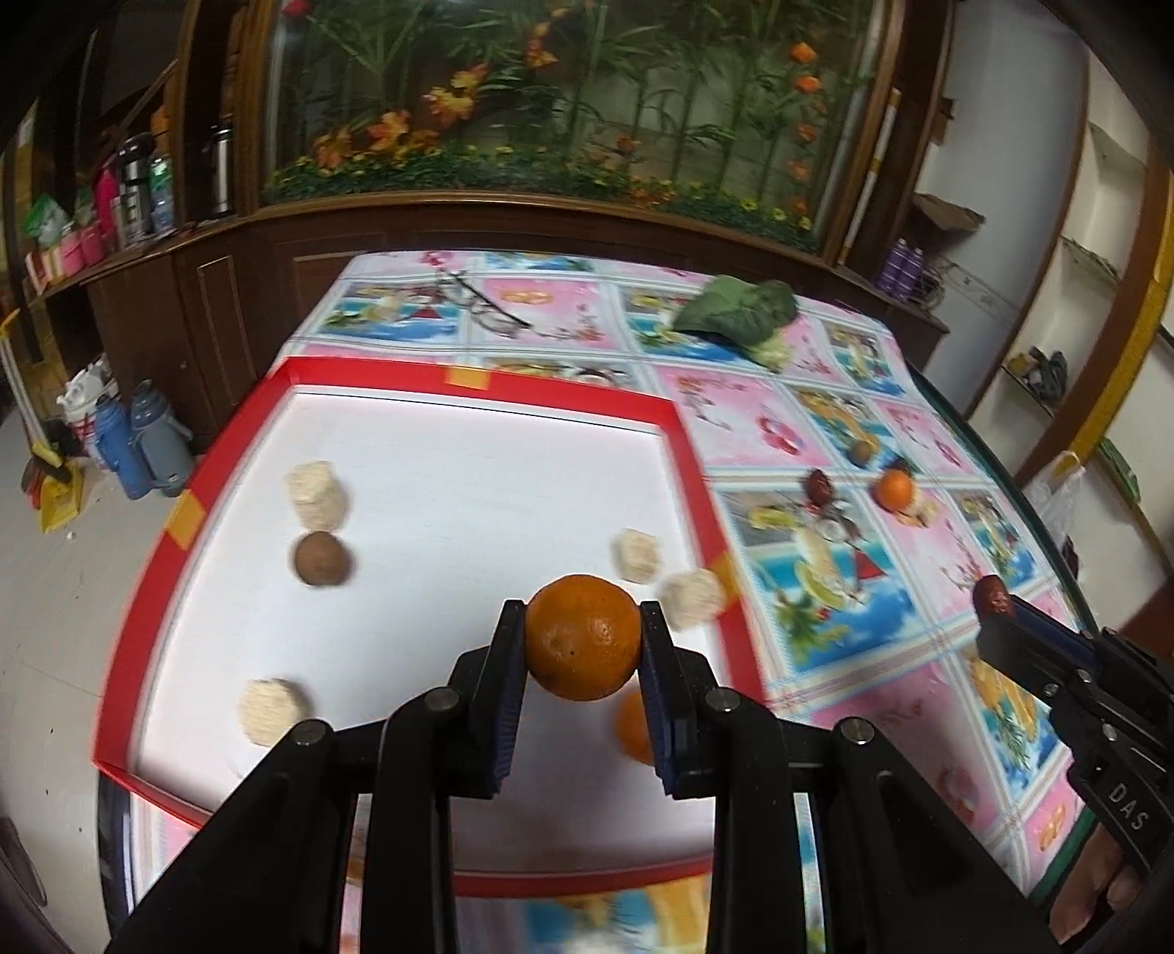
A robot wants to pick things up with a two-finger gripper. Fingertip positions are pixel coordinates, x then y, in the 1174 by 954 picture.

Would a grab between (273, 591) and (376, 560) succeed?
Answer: Yes

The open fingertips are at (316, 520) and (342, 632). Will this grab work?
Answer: No

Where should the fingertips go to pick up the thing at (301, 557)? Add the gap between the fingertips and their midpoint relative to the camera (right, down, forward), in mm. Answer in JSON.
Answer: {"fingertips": [[258, 580], [393, 558]], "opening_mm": 62, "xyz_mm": [-107, 30, 164]}

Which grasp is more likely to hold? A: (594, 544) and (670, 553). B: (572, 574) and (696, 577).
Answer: A

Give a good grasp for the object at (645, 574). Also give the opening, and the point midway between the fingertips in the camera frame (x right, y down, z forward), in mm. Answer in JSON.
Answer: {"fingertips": [[594, 559], [673, 560]], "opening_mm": 39, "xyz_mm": [25, 29, 207]}

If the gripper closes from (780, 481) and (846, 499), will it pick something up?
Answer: Yes

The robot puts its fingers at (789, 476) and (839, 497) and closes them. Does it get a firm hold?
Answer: Yes

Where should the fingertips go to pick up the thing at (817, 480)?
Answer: [[791, 466], [842, 521]]

